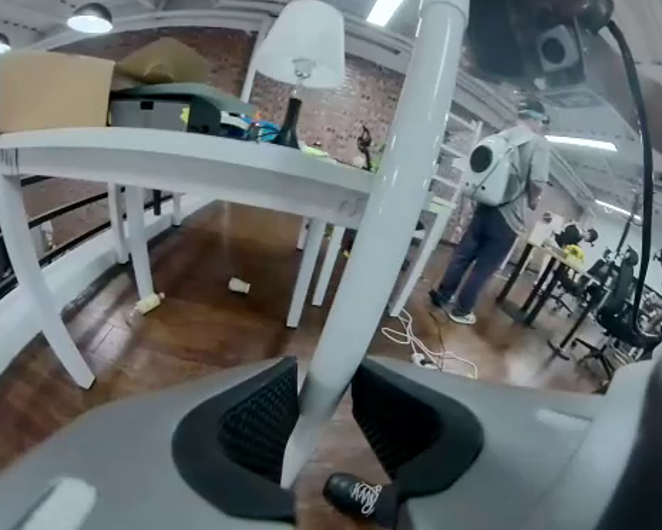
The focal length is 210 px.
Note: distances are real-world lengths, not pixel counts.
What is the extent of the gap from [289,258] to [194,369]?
1.098 m

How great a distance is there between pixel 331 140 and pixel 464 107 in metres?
2.416

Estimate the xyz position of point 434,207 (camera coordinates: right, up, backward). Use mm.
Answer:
(525, 286, -1008)

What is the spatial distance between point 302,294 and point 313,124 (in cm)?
274.3

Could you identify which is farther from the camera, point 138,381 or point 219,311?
point 219,311

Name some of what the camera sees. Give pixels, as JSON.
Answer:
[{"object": "person", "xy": [490, 225]}, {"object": "slanting white pole", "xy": [383, 180]}]

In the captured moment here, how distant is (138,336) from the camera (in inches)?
26.49

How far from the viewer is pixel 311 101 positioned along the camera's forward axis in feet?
8.283

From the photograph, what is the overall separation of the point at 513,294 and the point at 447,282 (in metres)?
1.780

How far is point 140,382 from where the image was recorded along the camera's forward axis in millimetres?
535

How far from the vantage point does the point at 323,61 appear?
1.215 ft

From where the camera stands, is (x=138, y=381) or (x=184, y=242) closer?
(x=138, y=381)

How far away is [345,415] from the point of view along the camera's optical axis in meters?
0.708

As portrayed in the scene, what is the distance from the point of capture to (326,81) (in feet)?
1.435

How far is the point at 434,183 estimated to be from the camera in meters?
3.297

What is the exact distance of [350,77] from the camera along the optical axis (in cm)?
243.4

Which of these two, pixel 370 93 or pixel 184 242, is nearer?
pixel 184 242

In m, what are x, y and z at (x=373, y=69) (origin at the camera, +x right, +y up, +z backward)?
(0.657, 2.823, -2.411)
